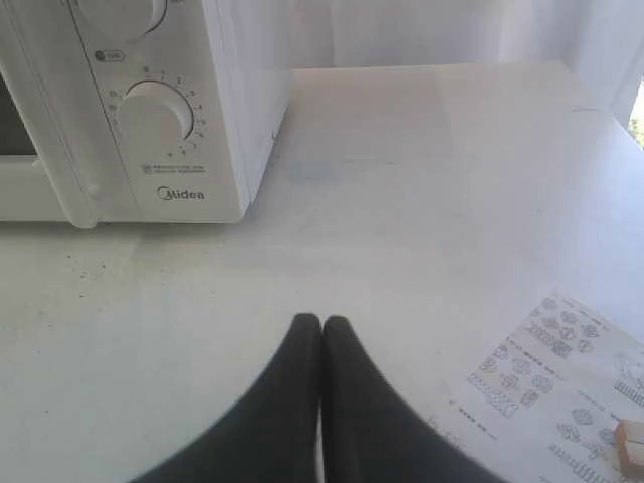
Prompt: Point [62, 155] or point [426, 456], which one's closer?
Response: Point [426, 456]

Prompt: Point [611, 109] or point [234, 56], which one's closer?
Response: Point [234, 56]

Prompt: Point [400, 124] or point [363, 328], which one's closer?
Response: Point [363, 328]

Prompt: Now find how far point [411, 325] is from point [234, 56]. (in cm)
Response: Around 22.3 cm

Prompt: How far is point [411, 325] from where the picture was taken? (in cm)
Response: Around 33.1 cm

Prompt: what is distance between point [363, 328] and point [426, 456]
(in cm)
Response: Around 26.9 cm

